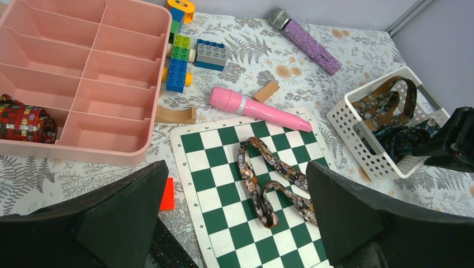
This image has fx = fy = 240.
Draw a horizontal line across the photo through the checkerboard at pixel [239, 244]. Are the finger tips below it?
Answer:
no
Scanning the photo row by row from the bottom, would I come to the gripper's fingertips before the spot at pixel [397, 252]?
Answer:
no
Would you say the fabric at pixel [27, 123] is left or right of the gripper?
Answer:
left
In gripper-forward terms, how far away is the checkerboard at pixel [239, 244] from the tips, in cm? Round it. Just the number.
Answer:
4
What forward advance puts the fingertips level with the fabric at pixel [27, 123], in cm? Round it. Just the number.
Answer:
13
